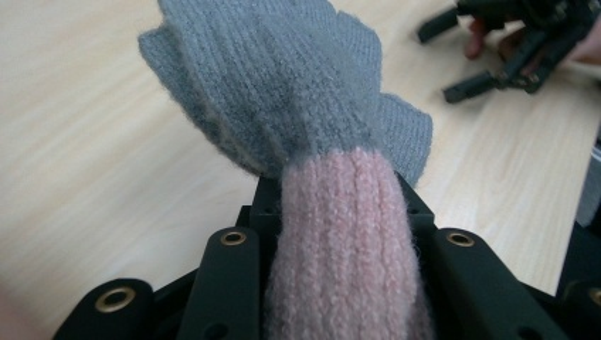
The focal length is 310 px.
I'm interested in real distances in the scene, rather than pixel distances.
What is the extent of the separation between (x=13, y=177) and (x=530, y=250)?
385 millimetres

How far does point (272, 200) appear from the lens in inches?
3.49

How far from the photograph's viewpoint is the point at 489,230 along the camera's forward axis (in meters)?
0.245

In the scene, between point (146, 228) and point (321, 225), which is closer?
point (321, 225)

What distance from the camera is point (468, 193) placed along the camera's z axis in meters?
0.257

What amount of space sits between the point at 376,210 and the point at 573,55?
1.076 ft

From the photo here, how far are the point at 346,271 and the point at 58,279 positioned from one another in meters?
0.204

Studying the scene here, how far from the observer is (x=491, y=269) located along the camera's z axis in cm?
6.1

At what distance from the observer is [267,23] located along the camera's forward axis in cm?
9.7

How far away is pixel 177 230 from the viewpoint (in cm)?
20.9

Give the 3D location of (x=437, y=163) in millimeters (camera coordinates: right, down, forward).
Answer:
(118, -6, 264)

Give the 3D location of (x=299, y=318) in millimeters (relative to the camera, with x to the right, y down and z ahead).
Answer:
(0, 30, 62)

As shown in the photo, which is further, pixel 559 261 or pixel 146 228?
pixel 559 261

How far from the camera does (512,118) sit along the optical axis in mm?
301

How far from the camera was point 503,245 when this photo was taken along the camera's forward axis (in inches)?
9.49

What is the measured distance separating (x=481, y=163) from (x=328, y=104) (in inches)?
9.51

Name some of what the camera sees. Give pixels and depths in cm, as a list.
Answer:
- glove (298, 106): 8.6 cm

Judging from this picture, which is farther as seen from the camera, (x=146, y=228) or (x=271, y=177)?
(x=146, y=228)
